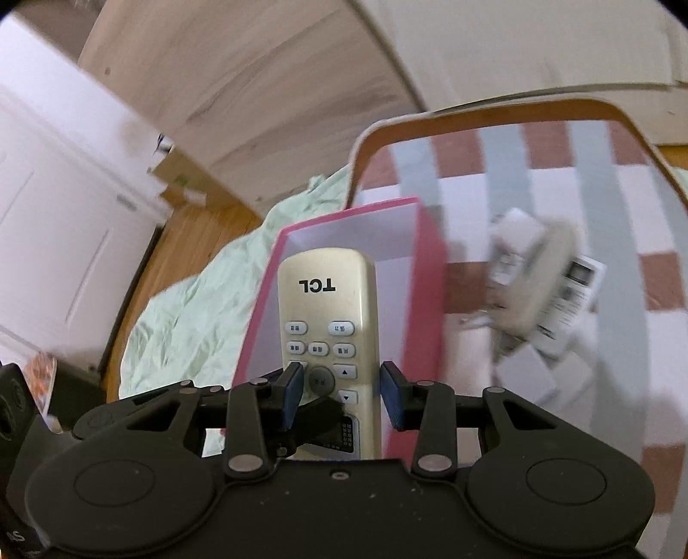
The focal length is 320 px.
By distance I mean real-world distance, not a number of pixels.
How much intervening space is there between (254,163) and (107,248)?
1.014 metres

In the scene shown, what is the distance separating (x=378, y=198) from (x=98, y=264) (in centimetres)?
124.3

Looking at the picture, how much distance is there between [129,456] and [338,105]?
485 millimetres

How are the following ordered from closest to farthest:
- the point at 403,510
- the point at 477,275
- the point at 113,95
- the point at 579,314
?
the point at 403,510 → the point at 579,314 → the point at 477,275 → the point at 113,95

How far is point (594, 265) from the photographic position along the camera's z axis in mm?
263

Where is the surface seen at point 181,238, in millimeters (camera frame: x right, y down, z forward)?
(-601, -233, 1106)

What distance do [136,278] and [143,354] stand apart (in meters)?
0.690

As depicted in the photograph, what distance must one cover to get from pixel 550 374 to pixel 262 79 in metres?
0.524

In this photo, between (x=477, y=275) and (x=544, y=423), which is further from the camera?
(x=477, y=275)

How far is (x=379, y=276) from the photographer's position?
0.448 m

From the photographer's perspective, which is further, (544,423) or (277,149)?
(277,149)

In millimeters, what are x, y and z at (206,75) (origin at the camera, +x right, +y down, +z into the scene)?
(-208, -354, 382)

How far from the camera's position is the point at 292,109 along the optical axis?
1.427ft

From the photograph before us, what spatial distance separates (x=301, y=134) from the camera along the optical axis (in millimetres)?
483

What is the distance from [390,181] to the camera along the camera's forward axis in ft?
1.560

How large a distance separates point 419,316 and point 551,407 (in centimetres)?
16.4

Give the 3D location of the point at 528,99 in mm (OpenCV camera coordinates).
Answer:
(246, -260, 302)

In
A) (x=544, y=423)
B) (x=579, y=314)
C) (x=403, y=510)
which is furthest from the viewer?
(x=579, y=314)

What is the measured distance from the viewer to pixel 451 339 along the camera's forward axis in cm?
34.9

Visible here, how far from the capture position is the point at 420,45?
0.276 meters

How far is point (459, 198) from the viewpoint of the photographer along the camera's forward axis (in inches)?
16.31

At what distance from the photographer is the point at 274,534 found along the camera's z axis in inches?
1.57

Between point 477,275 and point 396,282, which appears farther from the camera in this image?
point 396,282
